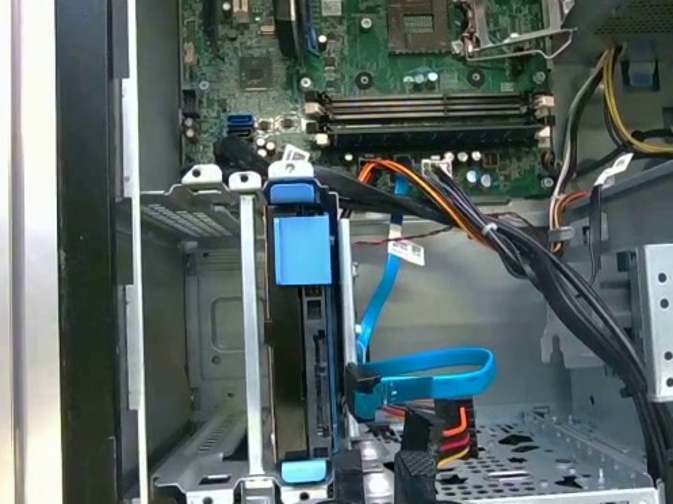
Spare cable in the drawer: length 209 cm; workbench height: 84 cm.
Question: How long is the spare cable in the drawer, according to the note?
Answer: 209 cm

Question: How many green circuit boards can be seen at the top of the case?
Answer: One

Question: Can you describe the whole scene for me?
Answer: This is a view into an open computer case with a grey metal interior. A green motherboard with memory slots sits at the top, and below it a drive with blue plastic parts is held upright in a metal bay. A bright blue flat cable and bundles of black, orange and yellow wires run through the right side.

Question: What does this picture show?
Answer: It shows the inside of an open desktop computer case, with a green circuit board, a drive held in a metal bay, and bundles of cables.

Question: I'd like to know how much farther the spot at column 206, row 465 is than the spot at column 104, row 248 from where the camera is. Answer in inches. Tell me briefly.
Answer: Close to 1.5 in.

